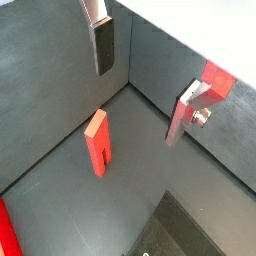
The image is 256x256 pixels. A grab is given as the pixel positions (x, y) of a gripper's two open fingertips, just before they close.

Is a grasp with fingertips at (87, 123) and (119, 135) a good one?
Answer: Yes

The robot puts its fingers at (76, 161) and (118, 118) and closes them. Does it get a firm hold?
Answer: Yes

